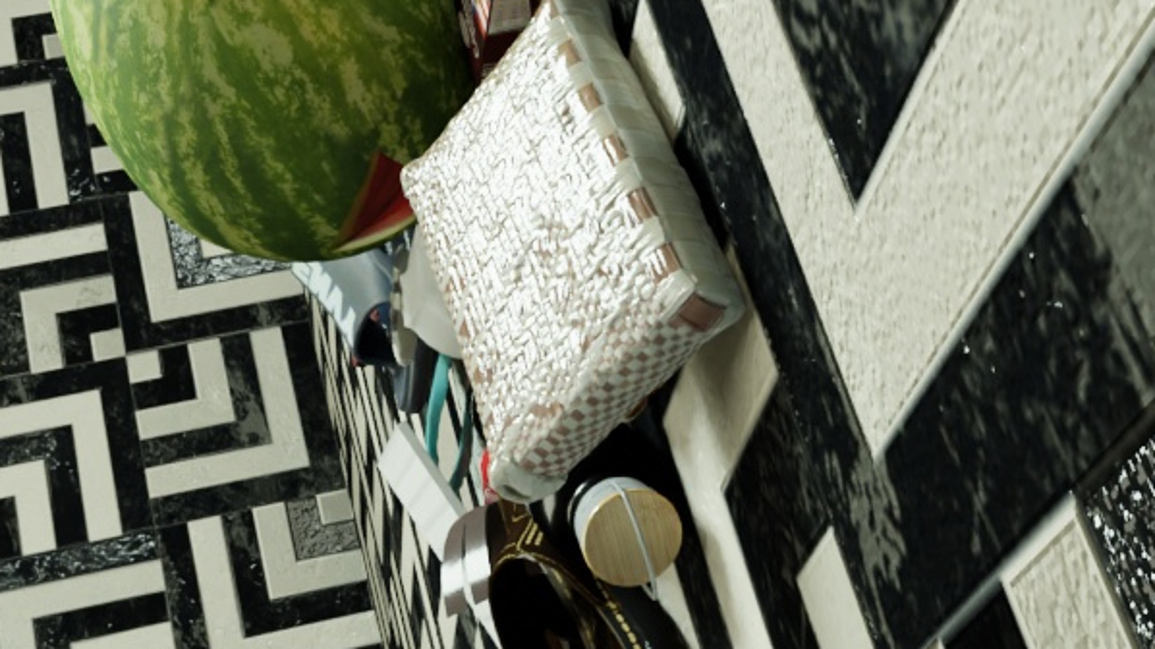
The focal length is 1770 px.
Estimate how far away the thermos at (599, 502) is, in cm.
82.4
